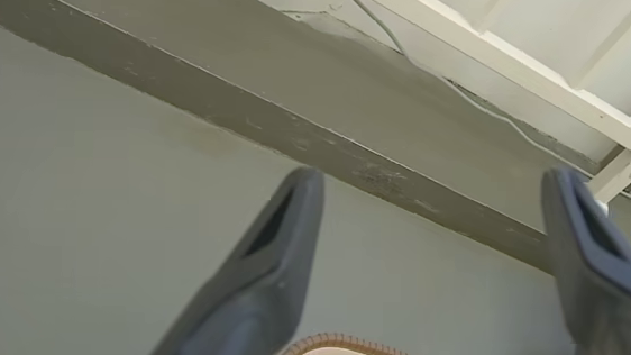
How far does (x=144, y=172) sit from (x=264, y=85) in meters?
0.200

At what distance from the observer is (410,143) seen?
0.862 m

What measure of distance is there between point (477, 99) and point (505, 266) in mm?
361

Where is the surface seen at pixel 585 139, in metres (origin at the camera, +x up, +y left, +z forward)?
(0.079, -0.565, 1.080)

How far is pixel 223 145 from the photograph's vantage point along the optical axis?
2.580 ft

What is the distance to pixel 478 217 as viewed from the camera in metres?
0.853

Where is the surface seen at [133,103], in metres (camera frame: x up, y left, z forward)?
(0.097, 0.235, 0.764)

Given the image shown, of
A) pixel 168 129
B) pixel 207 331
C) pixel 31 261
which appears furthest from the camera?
pixel 168 129

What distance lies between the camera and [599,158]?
3.586ft

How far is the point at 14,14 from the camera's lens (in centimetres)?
73.8

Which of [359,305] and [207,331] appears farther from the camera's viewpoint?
[359,305]

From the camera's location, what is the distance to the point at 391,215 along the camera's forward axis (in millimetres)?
836

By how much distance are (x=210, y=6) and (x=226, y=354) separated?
852mm

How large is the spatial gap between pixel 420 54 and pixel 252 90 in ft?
1.367

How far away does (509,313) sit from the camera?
807mm

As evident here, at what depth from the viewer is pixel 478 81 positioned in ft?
3.493

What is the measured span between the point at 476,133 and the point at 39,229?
69.4 cm

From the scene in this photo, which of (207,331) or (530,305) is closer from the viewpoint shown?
(207,331)

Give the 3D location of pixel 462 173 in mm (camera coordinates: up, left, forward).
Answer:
(6, -237, 869)

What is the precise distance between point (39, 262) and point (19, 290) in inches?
1.36

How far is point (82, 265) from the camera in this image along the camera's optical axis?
1.957ft

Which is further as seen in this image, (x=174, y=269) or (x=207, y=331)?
(x=174, y=269)

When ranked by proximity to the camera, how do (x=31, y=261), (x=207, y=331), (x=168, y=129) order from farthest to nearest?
1. (x=168, y=129)
2. (x=31, y=261)
3. (x=207, y=331)
